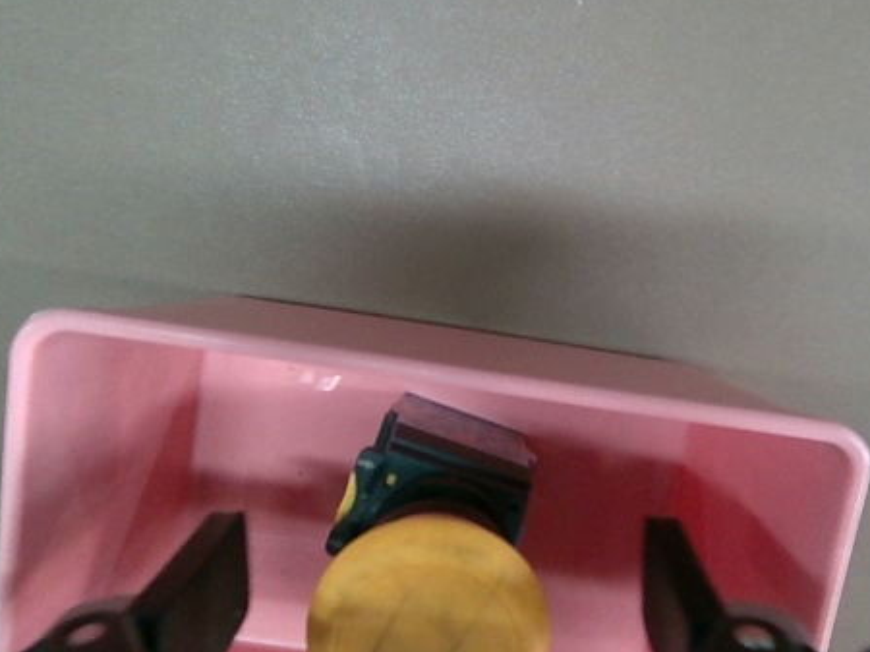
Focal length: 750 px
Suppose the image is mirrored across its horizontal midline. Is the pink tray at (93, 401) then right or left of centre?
Left.

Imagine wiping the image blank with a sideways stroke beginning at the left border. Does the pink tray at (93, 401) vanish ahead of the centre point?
Yes.

